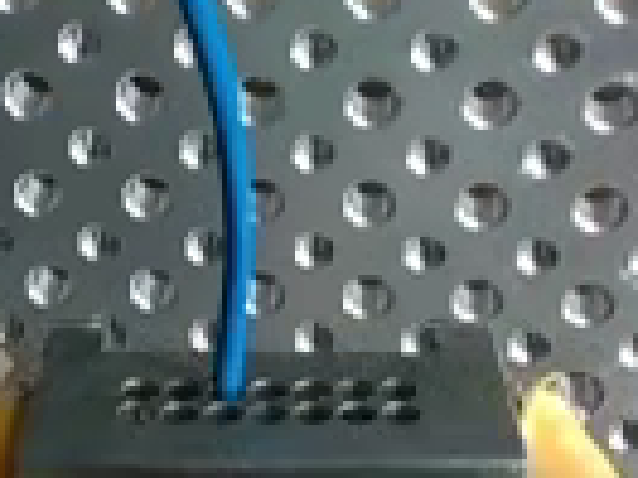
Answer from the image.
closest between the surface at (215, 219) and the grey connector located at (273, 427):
The grey connector located at (273, 427).
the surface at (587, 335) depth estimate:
272 mm.
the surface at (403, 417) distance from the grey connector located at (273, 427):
12 mm.
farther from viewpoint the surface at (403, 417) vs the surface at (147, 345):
The surface at (147, 345).
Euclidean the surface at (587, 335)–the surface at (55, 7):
114 mm.
